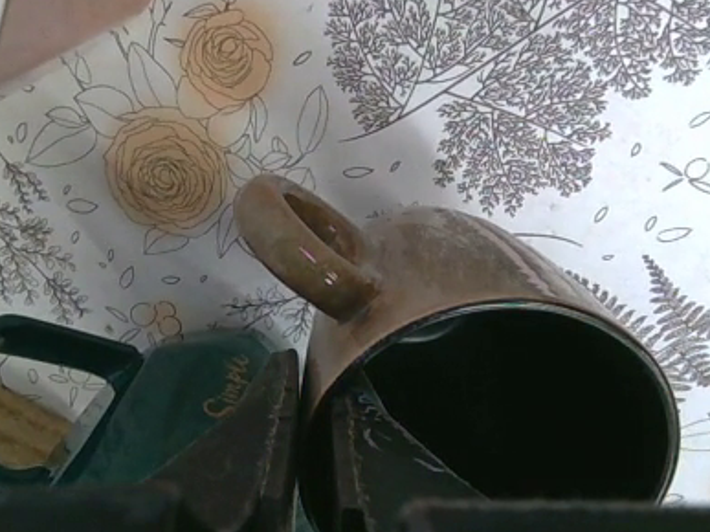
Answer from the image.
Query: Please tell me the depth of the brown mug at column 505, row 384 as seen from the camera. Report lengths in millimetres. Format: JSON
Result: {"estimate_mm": 173}
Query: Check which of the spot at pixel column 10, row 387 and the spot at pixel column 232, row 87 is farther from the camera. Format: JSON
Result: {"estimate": "spot at pixel column 10, row 387"}
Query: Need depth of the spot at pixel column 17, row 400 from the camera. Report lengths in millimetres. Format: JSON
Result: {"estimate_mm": 253}
